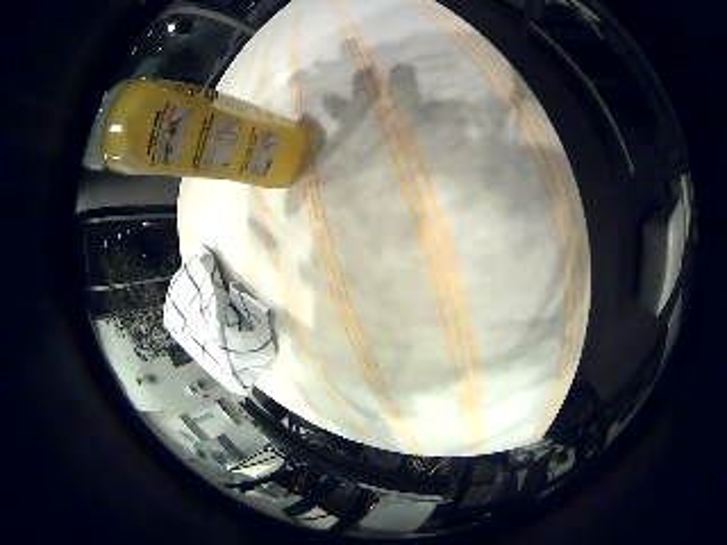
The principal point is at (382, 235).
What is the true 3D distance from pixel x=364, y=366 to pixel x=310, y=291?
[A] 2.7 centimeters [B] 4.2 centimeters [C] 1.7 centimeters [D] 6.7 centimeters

[D] 6.7 centimeters

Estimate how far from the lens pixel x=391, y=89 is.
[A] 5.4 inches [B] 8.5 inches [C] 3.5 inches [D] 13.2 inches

[C] 3.5 inches

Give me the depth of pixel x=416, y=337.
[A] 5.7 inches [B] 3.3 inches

[B] 3.3 inches

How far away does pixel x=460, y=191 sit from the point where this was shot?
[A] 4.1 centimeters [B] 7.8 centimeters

[B] 7.8 centimeters

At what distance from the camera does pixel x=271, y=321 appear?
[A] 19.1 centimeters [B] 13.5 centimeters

[B] 13.5 centimeters

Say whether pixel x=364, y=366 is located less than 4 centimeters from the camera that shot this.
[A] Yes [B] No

[B] No

